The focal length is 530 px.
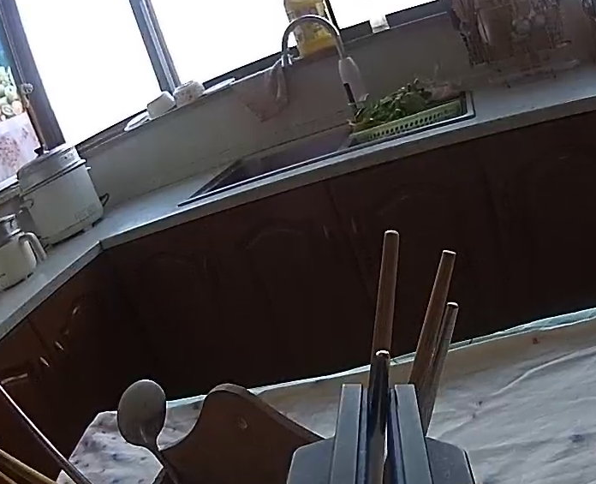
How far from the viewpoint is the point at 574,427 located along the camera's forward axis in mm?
326

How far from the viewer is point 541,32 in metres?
1.259

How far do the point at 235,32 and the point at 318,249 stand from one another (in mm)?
1068

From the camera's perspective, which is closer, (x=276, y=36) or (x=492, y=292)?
(x=492, y=292)

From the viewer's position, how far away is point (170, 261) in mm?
1438

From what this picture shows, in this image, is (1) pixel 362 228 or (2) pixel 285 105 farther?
(2) pixel 285 105

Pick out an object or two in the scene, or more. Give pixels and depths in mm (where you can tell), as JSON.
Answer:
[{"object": "spoon", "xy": [142, 409], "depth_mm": 265}, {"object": "thin dark utensil", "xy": [378, 430]}]

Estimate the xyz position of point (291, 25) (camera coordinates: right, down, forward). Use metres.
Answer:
(-0.034, -0.675, 1.555)

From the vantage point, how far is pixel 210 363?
1.555 m

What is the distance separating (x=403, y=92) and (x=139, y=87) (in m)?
1.267

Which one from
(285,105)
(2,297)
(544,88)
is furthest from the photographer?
(285,105)

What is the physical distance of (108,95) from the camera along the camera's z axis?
214.9 centimetres

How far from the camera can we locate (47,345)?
1.228 metres

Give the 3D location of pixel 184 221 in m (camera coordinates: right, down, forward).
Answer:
(-0.299, -0.055, 1.370)

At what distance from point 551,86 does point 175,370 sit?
4.463 ft

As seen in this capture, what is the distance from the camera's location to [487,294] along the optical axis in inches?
48.25

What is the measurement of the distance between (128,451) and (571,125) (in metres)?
1.022

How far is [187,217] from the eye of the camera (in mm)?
1362
